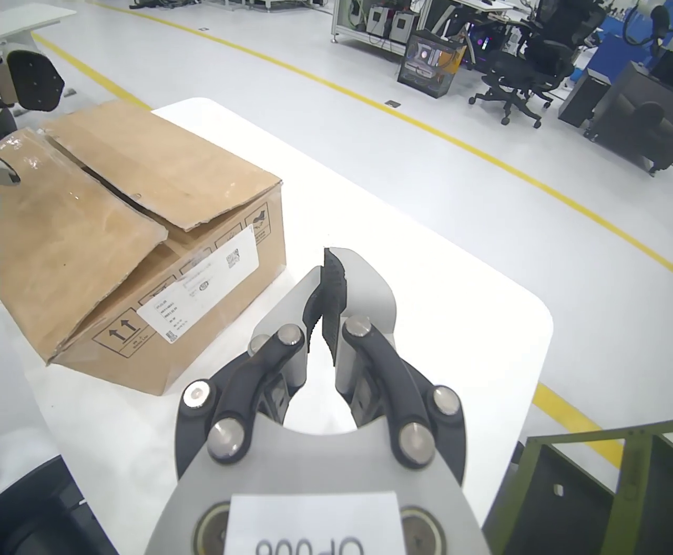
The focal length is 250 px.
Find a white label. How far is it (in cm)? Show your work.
Position in the image: (187, 299)
Opposite edges: (153, 327), (256, 249)
Apparent span = sqrt((256 - 153)**2 + (327 - 249)**2) = 129 px
Physical span ~ 12.6 cm
Depth = focal length * physical span / apparent span = 250 * 12.6 / 129 = 24.4 cm
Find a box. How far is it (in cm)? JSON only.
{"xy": [139, 236], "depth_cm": 20.3}
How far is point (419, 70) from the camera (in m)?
2.235
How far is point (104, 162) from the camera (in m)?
0.262
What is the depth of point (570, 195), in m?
1.637
